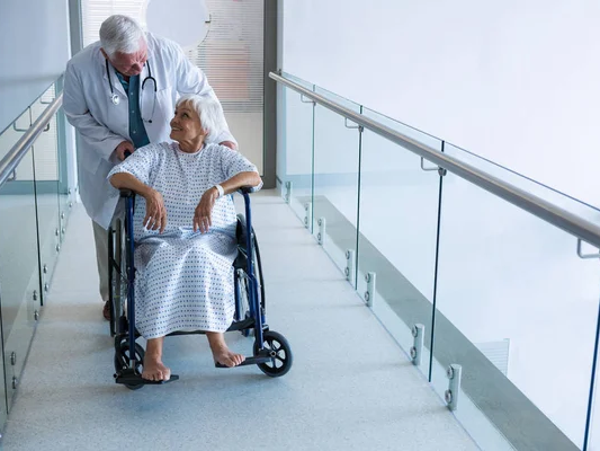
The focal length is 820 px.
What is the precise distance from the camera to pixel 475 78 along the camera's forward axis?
6.48 metres

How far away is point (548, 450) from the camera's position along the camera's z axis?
7.89 ft

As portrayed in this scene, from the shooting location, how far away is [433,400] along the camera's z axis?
2.97 m

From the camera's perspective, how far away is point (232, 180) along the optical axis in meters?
3.08

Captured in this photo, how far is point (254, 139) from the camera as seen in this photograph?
6339 mm

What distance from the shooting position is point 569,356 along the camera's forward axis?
251cm

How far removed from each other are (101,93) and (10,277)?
2.86 feet

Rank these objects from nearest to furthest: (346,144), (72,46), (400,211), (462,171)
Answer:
(462,171) → (400,211) → (346,144) → (72,46)

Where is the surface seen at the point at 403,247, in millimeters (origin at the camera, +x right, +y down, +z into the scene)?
(450, 95, 3545)

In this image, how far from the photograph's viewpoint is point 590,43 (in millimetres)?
6745

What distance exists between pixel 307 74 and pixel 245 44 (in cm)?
53

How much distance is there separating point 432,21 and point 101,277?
3619 mm

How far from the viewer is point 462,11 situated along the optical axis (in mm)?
6292

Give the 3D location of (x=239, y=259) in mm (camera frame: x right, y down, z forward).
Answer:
(-232, 131, 3120)

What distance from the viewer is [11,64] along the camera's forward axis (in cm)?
462

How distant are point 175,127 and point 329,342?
1.12m

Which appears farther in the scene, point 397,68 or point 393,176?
point 397,68

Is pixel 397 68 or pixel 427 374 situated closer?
pixel 427 374

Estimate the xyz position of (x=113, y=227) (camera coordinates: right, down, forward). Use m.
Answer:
(-0.80, 0.01, 3.51)

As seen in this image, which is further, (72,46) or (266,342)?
(72,46)

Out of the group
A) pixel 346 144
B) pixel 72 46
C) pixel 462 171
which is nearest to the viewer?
pixel 462 171

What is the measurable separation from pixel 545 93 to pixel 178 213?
14.6ft

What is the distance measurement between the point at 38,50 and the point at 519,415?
154 inches
